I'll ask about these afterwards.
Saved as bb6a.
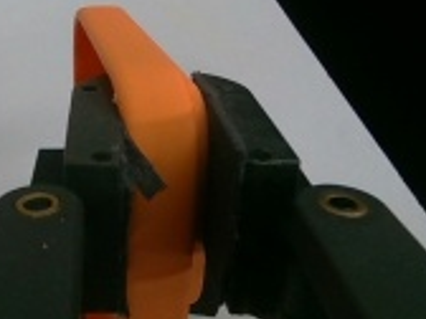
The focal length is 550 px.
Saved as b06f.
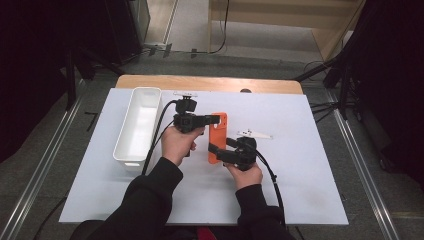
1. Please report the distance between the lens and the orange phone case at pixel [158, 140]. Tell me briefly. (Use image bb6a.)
It's about 0.090 metres away.
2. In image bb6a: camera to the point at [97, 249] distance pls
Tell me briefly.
I'd say 0.078 metres.
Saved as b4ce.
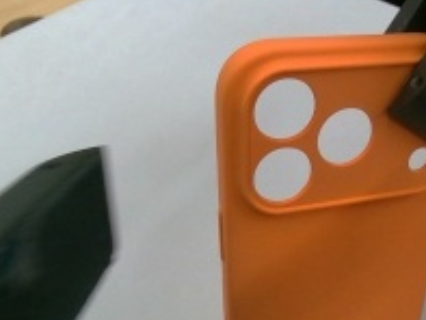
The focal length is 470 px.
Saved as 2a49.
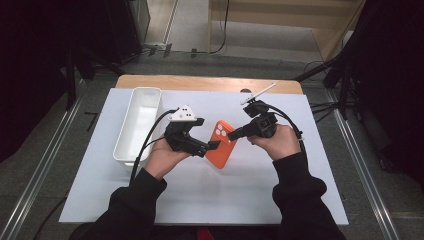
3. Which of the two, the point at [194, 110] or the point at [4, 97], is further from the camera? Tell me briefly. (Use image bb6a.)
The farther one is the point at [4, 97].
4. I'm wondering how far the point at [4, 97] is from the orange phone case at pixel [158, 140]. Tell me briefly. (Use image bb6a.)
About 0.182 metres apart.
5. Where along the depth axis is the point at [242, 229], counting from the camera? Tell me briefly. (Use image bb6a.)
0.084 metres or so.
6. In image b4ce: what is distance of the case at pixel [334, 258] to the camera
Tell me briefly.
I'd say 0.144 metres.
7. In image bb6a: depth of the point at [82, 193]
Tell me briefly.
Depth: 0.076 metres.
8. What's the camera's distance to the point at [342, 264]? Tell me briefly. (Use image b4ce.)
It's 0.146 metres away.
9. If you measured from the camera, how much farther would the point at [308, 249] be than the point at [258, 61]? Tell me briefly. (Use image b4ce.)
0.025 metres behind.
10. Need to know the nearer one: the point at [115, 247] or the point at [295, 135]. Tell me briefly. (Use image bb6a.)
The point at [115, 247], it seems.
